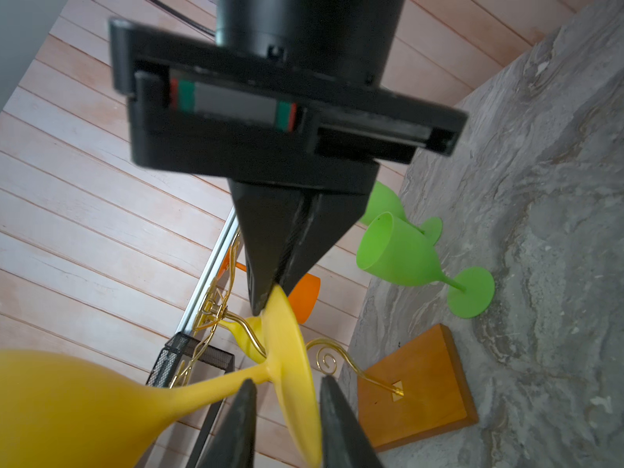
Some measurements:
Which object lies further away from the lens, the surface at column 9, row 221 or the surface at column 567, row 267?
the surface at column 9, row 221

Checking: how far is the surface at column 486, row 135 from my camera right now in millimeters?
507 mm

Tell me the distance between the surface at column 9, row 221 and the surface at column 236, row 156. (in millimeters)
758 mm

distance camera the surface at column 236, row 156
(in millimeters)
62 mm

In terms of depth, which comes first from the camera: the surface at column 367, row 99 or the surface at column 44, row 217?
the surface at column 367, row 99

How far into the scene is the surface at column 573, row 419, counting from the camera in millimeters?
249 mm

